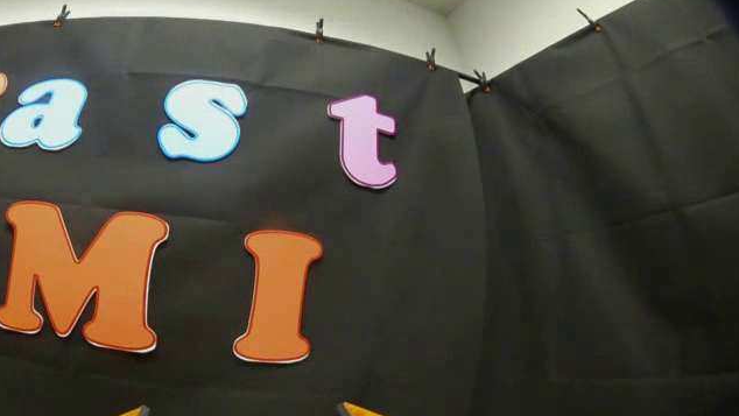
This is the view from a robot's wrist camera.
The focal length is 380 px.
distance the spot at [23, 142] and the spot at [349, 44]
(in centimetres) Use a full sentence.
The segment joining the spot at [23, 142] and the spot at [349, 44] has a length of 87.5 centimetres.
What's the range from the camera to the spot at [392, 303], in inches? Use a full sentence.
The distance from the camera to the spot at [392, 303] is 31.9 inches.
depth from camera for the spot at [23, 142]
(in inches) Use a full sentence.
From the lens, the spot at [23, 142] is about 22.0 inches away.
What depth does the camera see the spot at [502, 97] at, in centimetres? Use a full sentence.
Seen from the camera, the spot at [502, 97] lies at a depth of 107.9 centimetres.
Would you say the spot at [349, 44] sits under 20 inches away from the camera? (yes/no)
No.
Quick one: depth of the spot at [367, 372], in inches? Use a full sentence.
The distance from the camera to the spot at [367, 372] is 29.3 inches.
